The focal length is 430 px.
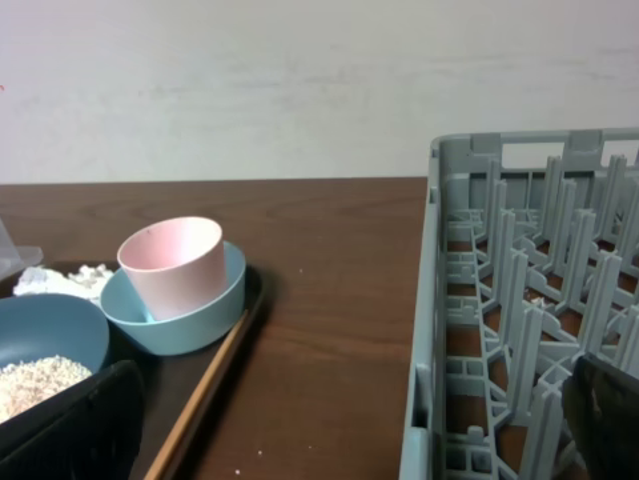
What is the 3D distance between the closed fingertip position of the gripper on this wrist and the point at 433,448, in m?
0.092

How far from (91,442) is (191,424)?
223mm

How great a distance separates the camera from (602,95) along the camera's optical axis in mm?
492

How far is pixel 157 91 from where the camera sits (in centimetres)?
64.6

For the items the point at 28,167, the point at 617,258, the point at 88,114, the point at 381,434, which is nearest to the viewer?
the point at 617,258

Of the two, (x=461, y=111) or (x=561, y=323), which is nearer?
(x=561, y=323)

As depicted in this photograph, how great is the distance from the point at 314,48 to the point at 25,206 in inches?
20.26

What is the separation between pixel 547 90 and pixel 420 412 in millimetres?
483

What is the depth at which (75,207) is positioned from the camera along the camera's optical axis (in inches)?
26.41

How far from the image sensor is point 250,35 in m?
0.571

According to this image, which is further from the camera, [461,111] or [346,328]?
[461,111]

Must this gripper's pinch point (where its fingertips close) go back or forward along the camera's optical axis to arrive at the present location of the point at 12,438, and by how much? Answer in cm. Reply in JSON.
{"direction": "back", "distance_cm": 2.7}

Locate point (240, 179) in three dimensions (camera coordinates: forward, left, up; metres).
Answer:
(0.684, 0.122, 0.095)

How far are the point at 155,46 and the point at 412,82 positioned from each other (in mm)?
360

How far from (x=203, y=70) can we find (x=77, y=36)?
19.4 centimetres

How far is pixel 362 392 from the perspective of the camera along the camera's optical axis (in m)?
0.299

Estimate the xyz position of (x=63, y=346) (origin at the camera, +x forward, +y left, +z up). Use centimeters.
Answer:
(35.8, 20.5, -8.5)

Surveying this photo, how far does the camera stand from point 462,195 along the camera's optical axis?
458 millimetres

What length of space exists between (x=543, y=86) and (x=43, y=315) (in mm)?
573

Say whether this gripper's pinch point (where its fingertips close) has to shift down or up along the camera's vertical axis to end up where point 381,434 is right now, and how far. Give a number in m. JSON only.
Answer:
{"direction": "down", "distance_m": 0.087}

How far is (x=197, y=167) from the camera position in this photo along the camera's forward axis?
27.37 inches

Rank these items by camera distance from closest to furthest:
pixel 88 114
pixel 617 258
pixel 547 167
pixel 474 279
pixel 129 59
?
pixel 617 258 → pixel 474 279 → pixel 547 167 → pixel 129 59 → pixel 88 114

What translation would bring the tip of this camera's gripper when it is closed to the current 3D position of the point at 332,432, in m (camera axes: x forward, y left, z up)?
(0.180, -0.002, -0.088)

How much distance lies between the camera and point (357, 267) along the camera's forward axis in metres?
0.433

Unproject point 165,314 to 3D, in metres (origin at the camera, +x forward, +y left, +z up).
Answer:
(0.329, 0.114, -0.055)

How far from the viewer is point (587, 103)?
50.1cm

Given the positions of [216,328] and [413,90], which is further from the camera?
[413,90]
